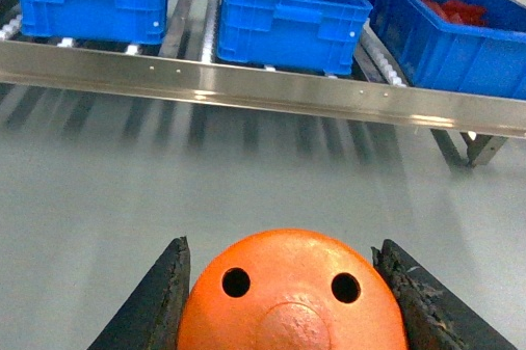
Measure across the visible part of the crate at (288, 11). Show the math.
Real size ~ 31.2 cm
Opposite edges: (222, 3), (364, 21)
Size in the image = sqrt((364 - 222)**2 + (21 - 3)**2) = 143 px
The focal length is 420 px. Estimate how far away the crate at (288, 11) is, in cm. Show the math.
Depth = focal length * real size / size in the image = 420 * 31.2 / 143 = 91.6 cm
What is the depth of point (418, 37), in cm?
101.9
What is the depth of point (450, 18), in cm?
118.3
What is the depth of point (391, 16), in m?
1.169
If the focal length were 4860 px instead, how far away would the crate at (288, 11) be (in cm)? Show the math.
Depth = focal length * real size / size in the image = 4860 * 31.2 / 143 = 1060.4 cm
